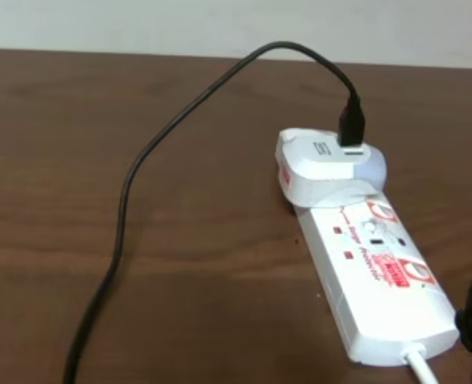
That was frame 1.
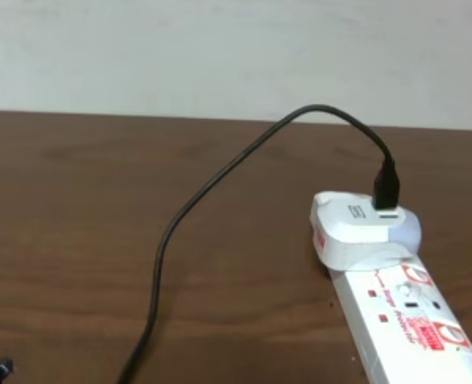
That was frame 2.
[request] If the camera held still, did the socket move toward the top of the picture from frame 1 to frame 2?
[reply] No.
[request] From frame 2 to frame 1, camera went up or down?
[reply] Down.
